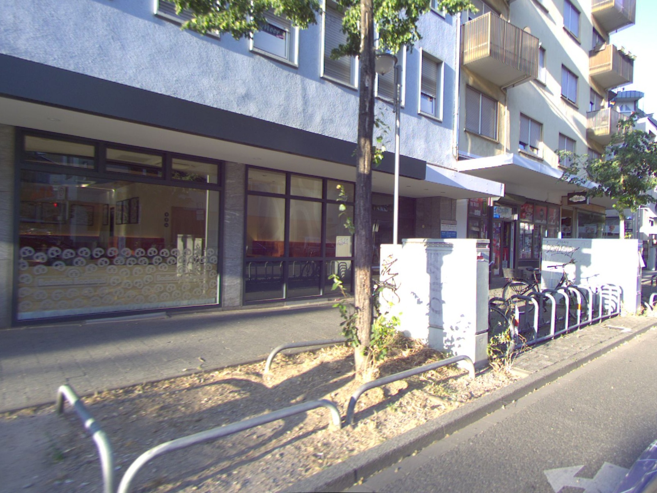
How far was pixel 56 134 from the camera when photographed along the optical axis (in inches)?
239

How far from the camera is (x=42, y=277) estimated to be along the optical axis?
6.05 metres

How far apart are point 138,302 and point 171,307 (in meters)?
0.52

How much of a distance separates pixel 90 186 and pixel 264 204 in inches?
230

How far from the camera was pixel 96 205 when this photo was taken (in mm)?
15706

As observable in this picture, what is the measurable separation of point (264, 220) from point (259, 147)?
22.5 ft

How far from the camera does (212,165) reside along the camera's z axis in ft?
26.9

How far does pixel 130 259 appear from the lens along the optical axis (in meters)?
6.83

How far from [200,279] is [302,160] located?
2837mm

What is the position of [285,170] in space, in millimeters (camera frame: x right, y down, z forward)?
(-918, -1563, 8699)

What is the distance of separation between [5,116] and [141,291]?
3.04 metres

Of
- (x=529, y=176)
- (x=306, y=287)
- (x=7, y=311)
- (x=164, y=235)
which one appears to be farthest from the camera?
(x=529, y=176)

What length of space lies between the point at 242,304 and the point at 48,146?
212 inches

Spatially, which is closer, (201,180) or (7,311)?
(7,311)

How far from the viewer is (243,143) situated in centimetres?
649

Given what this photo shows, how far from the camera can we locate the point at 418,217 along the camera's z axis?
42.6ft

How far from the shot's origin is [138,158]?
388 inches

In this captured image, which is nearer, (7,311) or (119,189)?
(7,311)

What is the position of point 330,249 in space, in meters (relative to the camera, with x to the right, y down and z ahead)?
(0.05, 0.08, 10.60)

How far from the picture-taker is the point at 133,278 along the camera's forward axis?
22.6ft

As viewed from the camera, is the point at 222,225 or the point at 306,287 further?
the point at 306,287

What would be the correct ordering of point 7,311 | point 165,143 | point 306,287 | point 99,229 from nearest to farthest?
point 7,311, point 165,143, point 306,287, point 99,229

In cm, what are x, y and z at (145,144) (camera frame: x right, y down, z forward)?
(-300, -162, 674)
